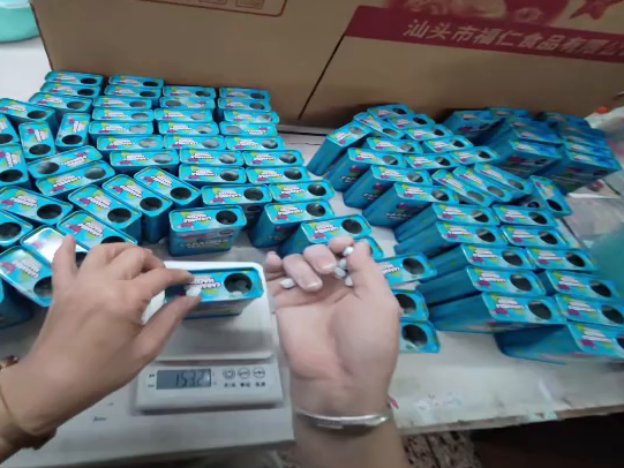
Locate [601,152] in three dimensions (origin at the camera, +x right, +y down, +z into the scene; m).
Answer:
(0.471, -0.193, 0.721)

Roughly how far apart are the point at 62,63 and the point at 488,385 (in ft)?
2.54

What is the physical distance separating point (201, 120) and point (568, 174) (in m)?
0.63

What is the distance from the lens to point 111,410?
1.125 ft

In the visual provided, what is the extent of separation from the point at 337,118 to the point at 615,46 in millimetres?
413

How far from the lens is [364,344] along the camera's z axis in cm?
24.9

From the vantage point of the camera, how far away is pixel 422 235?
52.3 centimetres

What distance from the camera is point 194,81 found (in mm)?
499

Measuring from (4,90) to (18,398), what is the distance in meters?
0.81

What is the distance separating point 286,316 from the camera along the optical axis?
27.9 centimetres

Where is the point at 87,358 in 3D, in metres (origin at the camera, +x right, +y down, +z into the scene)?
(-0.128, 0.095, 0.203)

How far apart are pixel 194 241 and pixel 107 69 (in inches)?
15.03

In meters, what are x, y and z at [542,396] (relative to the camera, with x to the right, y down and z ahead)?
(0.235, 0.223, 0.524)

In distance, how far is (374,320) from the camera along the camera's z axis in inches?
9.99

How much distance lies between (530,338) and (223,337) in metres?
0.34

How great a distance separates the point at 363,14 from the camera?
432 millimetres

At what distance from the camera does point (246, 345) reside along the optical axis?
38.9cm

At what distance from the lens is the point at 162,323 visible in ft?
0.83
